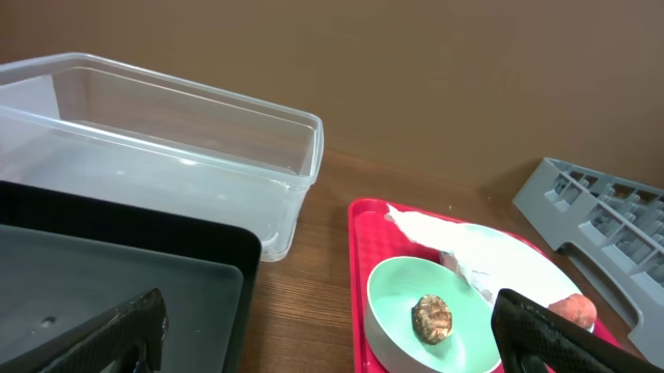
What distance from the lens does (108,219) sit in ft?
0.959

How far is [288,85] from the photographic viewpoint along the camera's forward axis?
0.567 meters

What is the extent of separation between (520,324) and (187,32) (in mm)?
591

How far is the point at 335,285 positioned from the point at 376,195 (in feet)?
0.707

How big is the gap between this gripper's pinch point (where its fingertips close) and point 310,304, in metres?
0.228

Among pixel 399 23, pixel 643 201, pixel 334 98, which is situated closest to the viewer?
pixel 399 23

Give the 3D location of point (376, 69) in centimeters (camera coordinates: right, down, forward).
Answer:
(7.1, -19.4, 55.3)

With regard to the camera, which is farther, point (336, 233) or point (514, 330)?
point (336, 233)

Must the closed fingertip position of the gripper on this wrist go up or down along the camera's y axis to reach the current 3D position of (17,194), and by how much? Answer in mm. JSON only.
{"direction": "up", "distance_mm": 28}

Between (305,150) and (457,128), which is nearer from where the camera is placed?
(305,150)

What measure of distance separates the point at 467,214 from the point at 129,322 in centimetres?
55.0

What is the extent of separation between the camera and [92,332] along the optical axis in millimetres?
68

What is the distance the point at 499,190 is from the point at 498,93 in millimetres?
199

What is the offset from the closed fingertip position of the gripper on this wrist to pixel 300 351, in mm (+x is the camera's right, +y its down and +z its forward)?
(-25, 97, 172)

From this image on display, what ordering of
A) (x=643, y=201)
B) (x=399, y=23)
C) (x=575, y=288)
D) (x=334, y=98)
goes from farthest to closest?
(x=643, y=201), (x=334, y=98), (x=399, y=23), (x=575, y=288)

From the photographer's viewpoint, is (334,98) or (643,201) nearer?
(334,98)

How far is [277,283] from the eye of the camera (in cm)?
32.1

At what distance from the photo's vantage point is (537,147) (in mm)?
622

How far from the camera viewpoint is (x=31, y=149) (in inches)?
11.16

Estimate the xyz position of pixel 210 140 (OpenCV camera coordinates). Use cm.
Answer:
(-16.7, -6.4, 45.8)

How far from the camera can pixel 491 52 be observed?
0.537m

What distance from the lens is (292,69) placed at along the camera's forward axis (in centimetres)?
55.4

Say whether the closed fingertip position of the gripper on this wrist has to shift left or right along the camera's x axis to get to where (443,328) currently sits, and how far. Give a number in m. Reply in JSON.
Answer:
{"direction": "right", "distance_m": 0.097}

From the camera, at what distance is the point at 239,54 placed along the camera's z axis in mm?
542

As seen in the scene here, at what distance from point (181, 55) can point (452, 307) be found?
1.764ft

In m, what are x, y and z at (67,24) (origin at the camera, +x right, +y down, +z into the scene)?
(-0.413, -0.255, 0.519)

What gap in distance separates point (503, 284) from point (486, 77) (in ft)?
1.233
